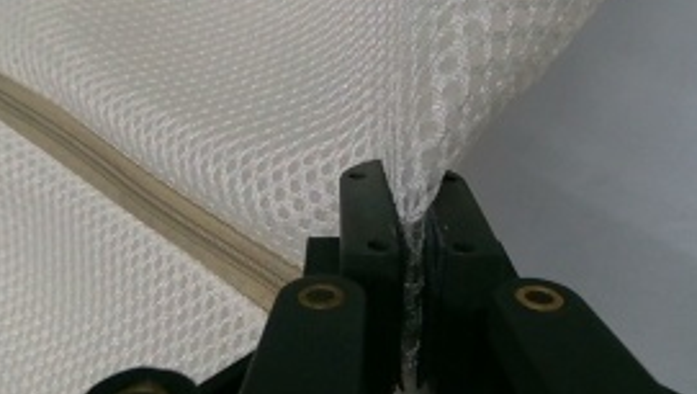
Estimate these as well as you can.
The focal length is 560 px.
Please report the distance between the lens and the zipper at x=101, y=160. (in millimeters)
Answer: 169 millimetres.
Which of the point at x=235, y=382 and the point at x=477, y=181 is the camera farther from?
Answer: The point at x=477, y=181.
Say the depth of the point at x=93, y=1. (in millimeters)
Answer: 193 millimetres.
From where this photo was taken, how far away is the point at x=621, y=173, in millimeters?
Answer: 141 millimetres.
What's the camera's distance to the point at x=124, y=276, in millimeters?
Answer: 150 millimetres.
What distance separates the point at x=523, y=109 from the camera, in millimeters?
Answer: 154 millimetres.
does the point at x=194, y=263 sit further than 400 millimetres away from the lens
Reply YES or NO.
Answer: NO.
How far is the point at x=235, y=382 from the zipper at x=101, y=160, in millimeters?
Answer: 124 millimetres.
